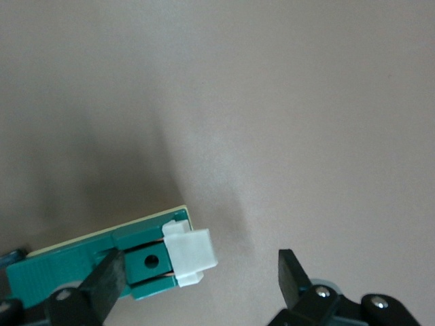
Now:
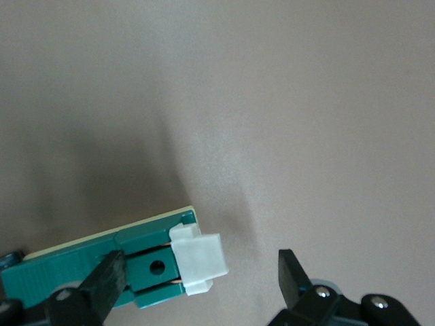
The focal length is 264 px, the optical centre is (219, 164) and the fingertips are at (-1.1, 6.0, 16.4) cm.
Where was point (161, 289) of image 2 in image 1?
[155, 281]
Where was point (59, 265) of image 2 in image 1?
[60, 261]
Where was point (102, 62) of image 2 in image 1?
[100, 71]
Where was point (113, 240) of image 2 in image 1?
[111, 237]
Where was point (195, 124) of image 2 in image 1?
[187, 128]
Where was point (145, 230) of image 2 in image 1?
[140, 227]
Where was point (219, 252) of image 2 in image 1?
[208, 245]
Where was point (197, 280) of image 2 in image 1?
[188, 273]
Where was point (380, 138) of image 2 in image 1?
[365, 140]
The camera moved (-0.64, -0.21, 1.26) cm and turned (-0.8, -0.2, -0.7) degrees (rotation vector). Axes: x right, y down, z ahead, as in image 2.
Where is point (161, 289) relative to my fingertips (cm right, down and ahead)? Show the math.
Same point in image 1: (155, 281)
Lens distortion: small
Without the rotation = (155, 281) rotated by (0.8, 0.2, 0.7) degrees = (155, 276)
Parallax in y = 276 - 289 = -13 px
Pixels from centre = 276 - 164 = 112 px
Depth = (focal length * move down - pixels from centre * move ahead) / parallax = (264 * (-0.21) - 112 * 1.26) / (-13) = (-55.44 - 141.12) / (-13) = -196.56 / (-13) = 15.1 cm
Right of the camera = (x - centre x) * depth / focal length = (161 - 219) * 15.1 / 264 = -3.3 cm
Down from the camera = (y - centre y) * depth / focal length = (289 - 164) * 15.1 / 264 = 7.1 cm
Offset = (right, down, depth) - fingertips = (-3.3, 7.1, 15.1) - (-1.1, 6.0, 16.4) = (-2.2, 1.1, -1.3) cm
Between the fingers? maybe
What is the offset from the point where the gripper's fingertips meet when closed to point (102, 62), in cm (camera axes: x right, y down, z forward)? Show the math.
Same point in image 1: (100, 71)
Lens distortion: small
Without the rotation = (100, 71) rotated by (0.8, 0.2, 0.7) degrees = (102, 66)
Parallax in y = 66 - 62 = 4 px, too small to triangulate
Depth by eye ~ 19.4 cm
Right of the camera = (x - centre x) * depth / focal length = (102 - 219) * 19.4 / 264 = -8.6 cm
Down from the camera = (y - centre y) * depth / focal length = (62 - 164) * 19.4 / 264 = -7.5 cm
Offset = (right, down, depth) - fingertips = (-8.6, -7.5, 19.4) - (-1.1, 6.0, 16.4) = (-7.5, -13.5, 3.0) cm
Between the fingers? no
